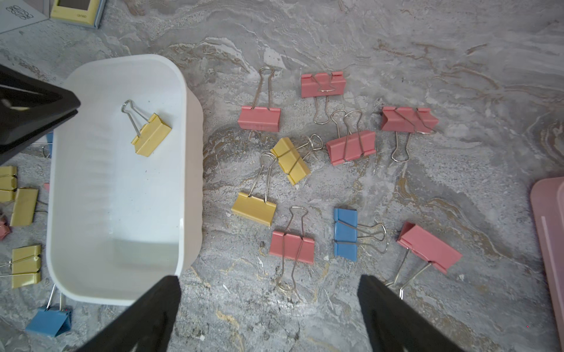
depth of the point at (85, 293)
Roughly 21.2 centimeters

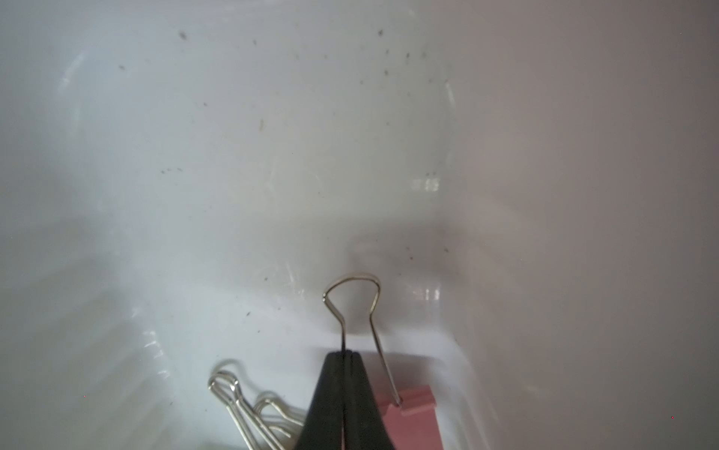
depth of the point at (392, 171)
Roughly 7.8 centimeters

